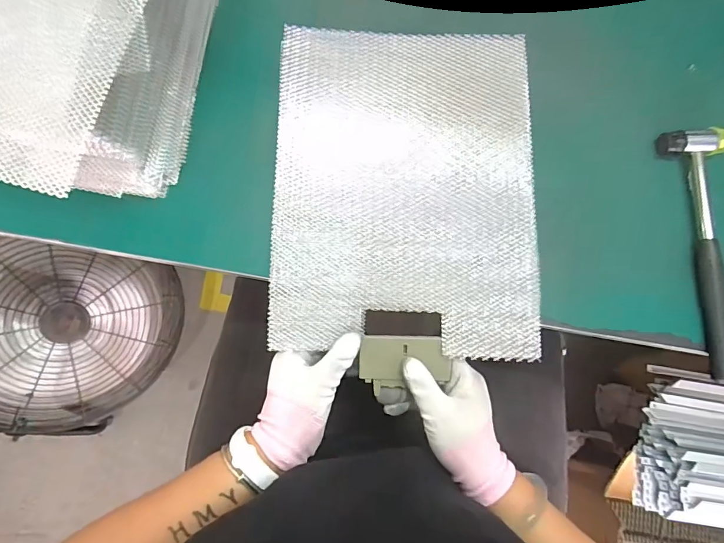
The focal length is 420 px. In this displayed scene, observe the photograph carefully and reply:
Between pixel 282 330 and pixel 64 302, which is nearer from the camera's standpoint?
pixel 282 330

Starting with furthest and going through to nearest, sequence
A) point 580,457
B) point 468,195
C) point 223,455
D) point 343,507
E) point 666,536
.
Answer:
point 580,457
point 666,536
point 468,195
point 223,455
point 343,507

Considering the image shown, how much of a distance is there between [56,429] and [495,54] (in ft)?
3.552

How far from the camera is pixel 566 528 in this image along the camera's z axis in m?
0.359

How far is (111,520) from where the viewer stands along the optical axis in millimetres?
343

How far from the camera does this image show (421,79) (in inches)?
16.90

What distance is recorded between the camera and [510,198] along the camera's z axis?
40.7cm

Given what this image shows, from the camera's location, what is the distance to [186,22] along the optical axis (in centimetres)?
40.8

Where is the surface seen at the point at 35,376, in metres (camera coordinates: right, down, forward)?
(-0.620, 0.200, 0.802)

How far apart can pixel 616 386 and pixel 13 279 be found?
134.0 centimetres

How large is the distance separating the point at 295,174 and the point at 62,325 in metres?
0.681

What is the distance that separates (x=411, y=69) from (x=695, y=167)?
0.296 meters

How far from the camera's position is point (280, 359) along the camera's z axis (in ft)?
1.329

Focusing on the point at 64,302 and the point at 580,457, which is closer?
the point at 64,302

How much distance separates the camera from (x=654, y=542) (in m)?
0.792

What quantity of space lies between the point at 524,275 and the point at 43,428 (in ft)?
3.298

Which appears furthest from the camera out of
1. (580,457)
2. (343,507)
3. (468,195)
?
(580,457)

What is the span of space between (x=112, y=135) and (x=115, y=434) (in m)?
0.987

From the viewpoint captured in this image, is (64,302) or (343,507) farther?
(64,302)

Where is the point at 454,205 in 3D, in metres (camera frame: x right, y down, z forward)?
(0.089, -0.064, 0.408)

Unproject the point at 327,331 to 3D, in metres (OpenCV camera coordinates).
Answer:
(-0.032, 0.057, 0.401)

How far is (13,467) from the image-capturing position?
3.466ft

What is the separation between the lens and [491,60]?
433mm
